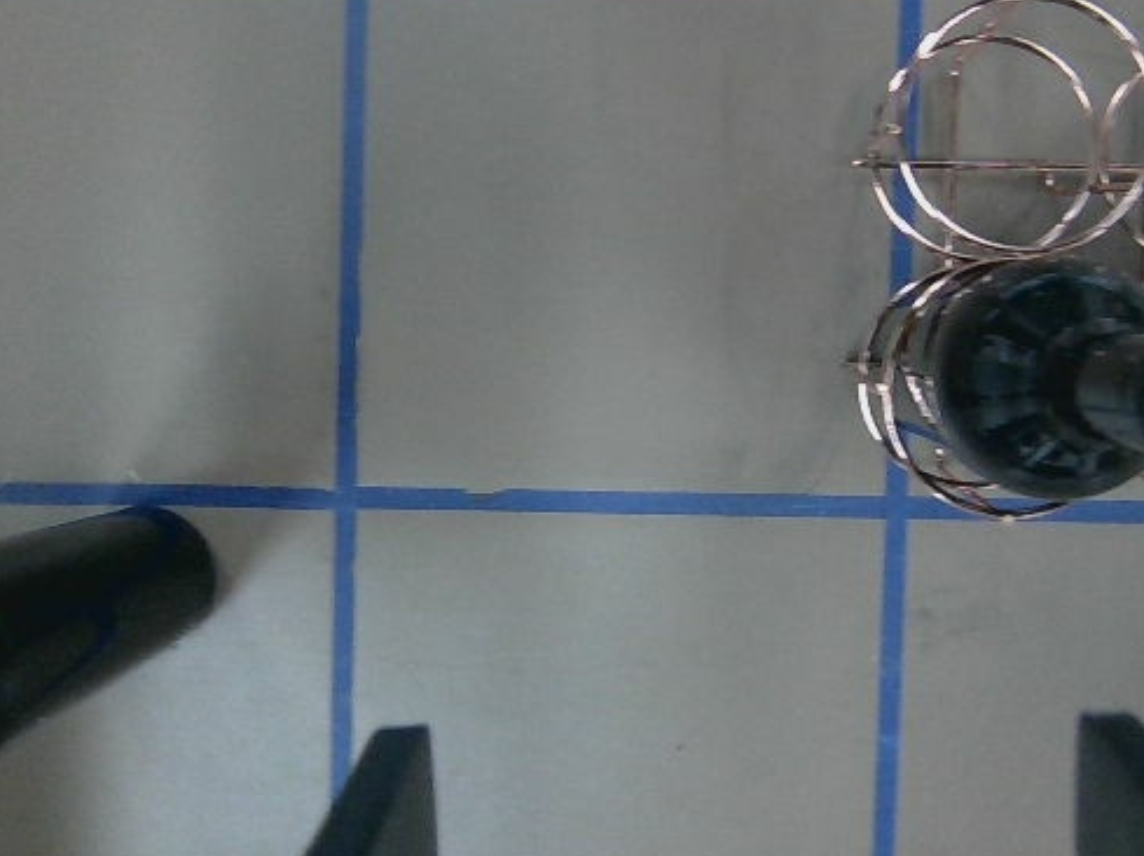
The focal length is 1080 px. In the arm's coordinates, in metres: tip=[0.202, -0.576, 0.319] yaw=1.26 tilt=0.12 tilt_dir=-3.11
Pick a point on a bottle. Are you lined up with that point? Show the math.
Bottle: pixel (31, 616)
Going straight down, the gripper lands at: (728, 494)
Error right in the picture: about -0.235 m
Error up in the picture: about -0.023 m
Picture right, in the arm's axes = (cos(yaw), sin(yaw)) = (cos(1.26), sin(1.26)) = (0.306, 0.952)
Picture up, in the arm's axes = (-sin(yaw), cos(yaw)) = (-0.952, 0.306)
Move = error right * picture right + error up * picture up = -0.235 * (0.306, 0.952) + (-0.023) * (-0.952, 0.306) = (-0.050, -0.231) m
New position = tip + move = (0.202, -0.576) + (-0.050, -0.231) = (0.152, -0.807) m
Length of the move = sqrt((-0.050)^2 + (-0.231)^2) = 0.236 m
Lined up (within 0.02 m)? 0.236 >= 0.02, so no
